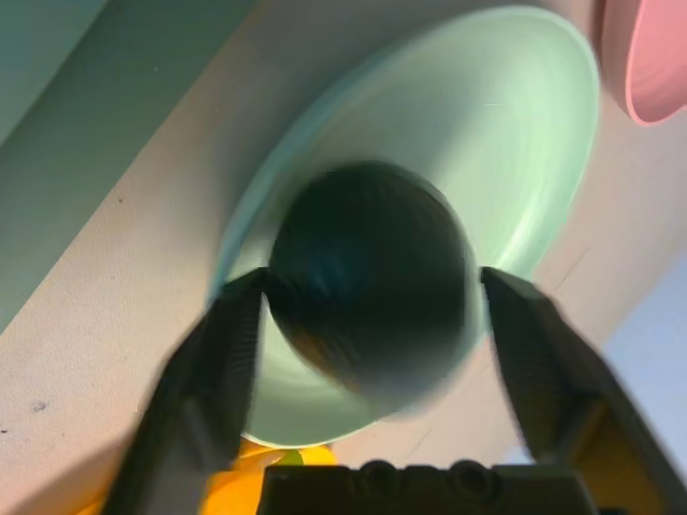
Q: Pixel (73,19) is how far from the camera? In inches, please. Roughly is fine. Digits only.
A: 3
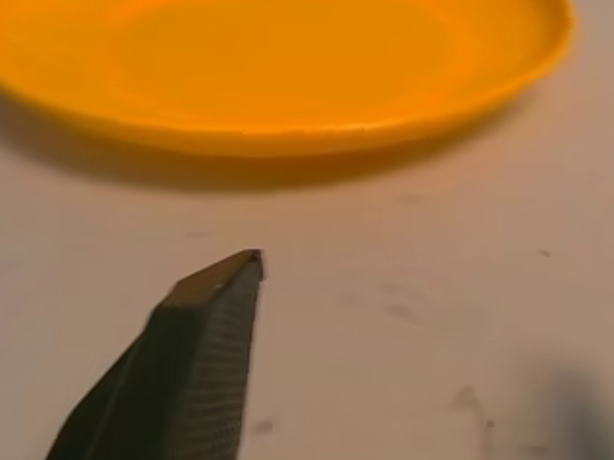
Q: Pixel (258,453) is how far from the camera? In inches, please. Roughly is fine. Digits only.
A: 6
